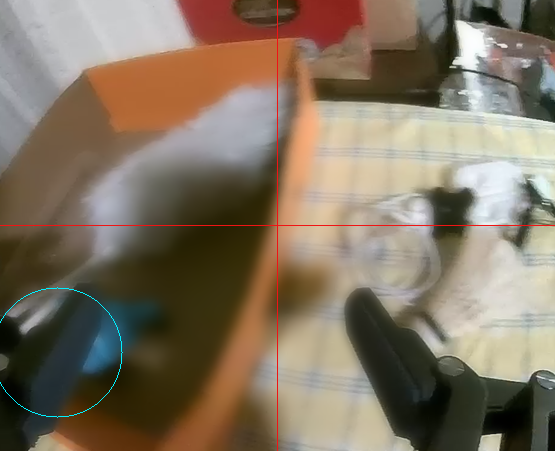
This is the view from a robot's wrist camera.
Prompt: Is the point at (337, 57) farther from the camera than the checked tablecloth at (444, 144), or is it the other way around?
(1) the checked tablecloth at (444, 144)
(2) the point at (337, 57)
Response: (2)

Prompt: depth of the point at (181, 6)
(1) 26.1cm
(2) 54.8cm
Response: (2)

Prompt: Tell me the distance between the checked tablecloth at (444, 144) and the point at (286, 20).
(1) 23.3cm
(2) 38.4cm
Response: (2)

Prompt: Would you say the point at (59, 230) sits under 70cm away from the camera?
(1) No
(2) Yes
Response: (2)

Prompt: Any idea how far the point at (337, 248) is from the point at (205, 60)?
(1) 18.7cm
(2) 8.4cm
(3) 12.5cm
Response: (1)

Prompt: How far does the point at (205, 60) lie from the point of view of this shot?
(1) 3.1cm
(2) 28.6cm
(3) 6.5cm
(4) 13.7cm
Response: (2)

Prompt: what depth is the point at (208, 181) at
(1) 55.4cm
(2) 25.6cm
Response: (2)

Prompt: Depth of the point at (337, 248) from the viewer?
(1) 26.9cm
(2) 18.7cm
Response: (1)

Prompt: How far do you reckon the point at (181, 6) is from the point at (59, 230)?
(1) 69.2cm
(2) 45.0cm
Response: (2)

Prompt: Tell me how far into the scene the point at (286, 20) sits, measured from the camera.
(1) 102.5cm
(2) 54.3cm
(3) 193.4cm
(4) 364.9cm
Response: (2)

